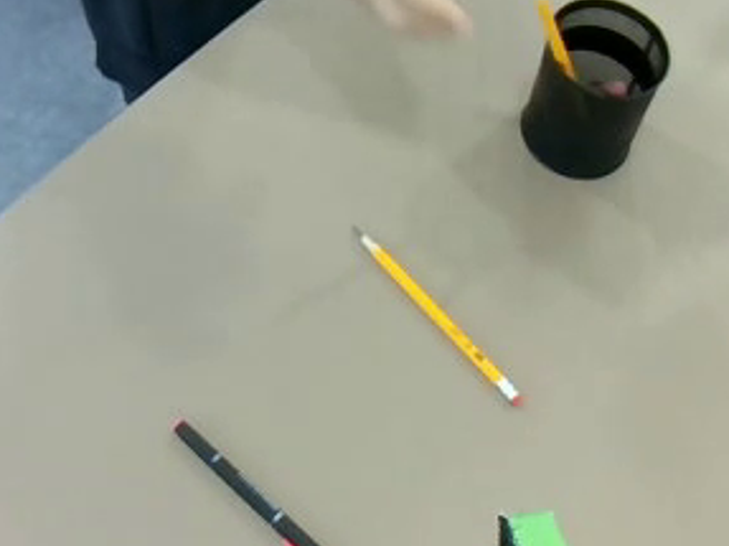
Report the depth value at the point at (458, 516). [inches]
Approximately 21.4 inches
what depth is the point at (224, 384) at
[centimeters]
Approximately 57.4 centimeters
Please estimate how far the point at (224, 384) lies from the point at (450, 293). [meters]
Approximately 0.159 meters
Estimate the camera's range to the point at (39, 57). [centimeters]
Approximately 181.6 centimeters
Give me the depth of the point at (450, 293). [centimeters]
Approximately 60.6 centimeters
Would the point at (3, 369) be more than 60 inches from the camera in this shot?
No
